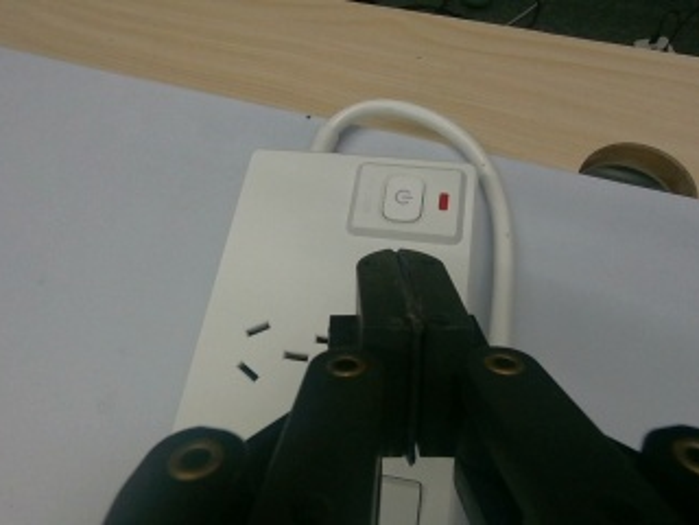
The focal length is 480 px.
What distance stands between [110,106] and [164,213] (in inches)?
2.86

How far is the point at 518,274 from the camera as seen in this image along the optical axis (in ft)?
0.572

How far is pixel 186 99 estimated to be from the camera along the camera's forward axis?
0.227 m

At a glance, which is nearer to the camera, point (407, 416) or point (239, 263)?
point (407, 416)

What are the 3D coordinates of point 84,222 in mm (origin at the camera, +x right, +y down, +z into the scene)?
(-116, -18, 207)

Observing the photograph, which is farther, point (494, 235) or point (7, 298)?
point (7, 298)

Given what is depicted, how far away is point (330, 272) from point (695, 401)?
124 millimetres

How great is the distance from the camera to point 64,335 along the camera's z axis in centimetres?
18.8

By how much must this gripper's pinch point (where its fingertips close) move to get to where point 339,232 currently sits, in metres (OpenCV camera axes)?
(-0.013, -0.016, 0.050)

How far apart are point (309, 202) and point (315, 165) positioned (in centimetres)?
1.5

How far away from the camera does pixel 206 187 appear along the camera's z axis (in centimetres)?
20.6

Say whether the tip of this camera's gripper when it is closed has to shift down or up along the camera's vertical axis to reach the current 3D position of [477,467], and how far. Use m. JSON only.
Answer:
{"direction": "down", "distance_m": 0.025}

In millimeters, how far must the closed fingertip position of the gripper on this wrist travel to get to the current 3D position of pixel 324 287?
47

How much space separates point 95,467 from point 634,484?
0.173 m

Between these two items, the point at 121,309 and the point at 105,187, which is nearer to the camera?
the point at 121,309

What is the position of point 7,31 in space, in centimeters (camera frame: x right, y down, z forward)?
(-21.1, -14.2, 29.2)

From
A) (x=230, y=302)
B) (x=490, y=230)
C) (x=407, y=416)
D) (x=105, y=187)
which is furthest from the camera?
(x=105, y=187)

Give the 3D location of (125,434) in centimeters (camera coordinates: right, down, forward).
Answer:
(-8.0, 6.1, 16.9)

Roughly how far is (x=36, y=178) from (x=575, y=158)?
25.1 cm

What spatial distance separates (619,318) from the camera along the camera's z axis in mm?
163

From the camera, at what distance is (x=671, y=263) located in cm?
16.9

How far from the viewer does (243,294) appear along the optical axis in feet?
0.518

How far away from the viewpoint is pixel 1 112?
0.240 meters

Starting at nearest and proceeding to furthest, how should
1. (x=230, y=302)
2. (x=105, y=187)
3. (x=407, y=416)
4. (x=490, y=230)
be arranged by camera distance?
(x=407, y=416)
(x=230, y=302)
(x=490, y=230)
(x=105, y=187)

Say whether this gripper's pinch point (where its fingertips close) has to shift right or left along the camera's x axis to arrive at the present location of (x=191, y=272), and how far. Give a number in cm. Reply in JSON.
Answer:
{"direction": "left", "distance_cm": 7.3}

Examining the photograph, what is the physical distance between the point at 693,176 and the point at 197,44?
0.262m

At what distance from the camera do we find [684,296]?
164 millimetres
